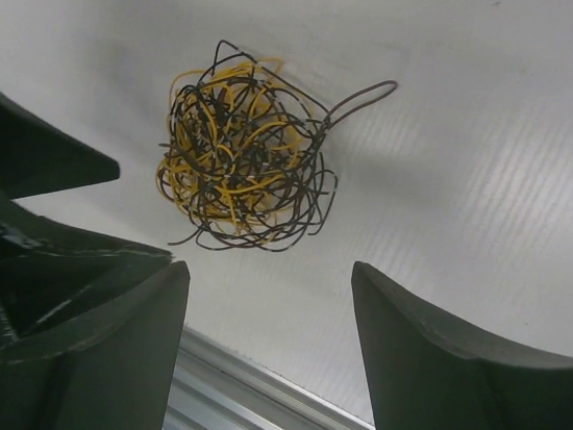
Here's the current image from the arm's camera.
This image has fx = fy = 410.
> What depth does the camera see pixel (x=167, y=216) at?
That's 28.9 centimeters.
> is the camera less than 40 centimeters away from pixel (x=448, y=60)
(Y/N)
Y
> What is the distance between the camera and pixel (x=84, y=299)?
Roughly 17.2 centimeters.
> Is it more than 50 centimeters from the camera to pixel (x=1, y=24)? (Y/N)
N
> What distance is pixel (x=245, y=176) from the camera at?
It's roughly 22.4 centimeters from the lens.
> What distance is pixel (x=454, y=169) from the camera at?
22.4 centimeters or so.
